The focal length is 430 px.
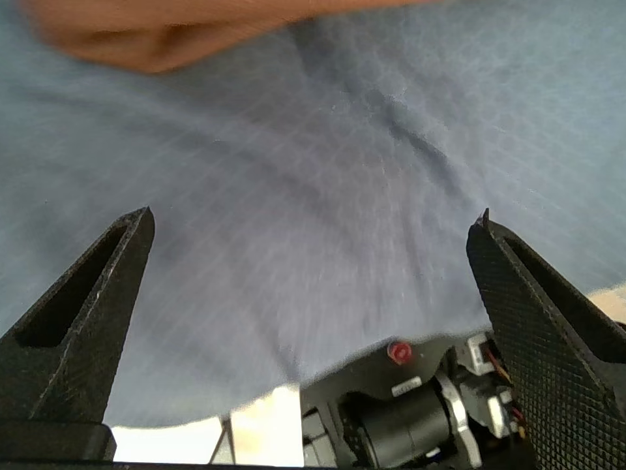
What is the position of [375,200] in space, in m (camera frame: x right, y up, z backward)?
(0.030, 0.016, -0.205)

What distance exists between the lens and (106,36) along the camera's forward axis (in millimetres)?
138

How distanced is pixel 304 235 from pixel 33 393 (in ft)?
0.454

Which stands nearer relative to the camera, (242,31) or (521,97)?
(242,31)

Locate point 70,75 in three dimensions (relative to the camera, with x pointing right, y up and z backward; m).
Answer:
(-0.085, 0.056, -0.141)

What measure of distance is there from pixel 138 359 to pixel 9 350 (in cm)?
11.9

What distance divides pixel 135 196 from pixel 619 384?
0.153m

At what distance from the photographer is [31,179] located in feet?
0.473

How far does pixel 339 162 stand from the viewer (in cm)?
19.1

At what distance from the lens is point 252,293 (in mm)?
194

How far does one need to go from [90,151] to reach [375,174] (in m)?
0.122

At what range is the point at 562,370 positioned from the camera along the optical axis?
0.084 meters

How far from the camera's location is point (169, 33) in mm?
147

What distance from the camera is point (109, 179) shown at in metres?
0.154

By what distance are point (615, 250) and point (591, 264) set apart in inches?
0.69

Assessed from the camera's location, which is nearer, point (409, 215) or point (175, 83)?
point (175, 83)

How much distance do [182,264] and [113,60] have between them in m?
0.082

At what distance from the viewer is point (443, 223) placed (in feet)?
0.745

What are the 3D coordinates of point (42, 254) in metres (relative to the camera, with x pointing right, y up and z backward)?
(-0.103, -0.007, -0.152)

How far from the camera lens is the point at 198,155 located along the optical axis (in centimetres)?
16.5

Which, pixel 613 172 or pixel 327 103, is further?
pixel 613 172
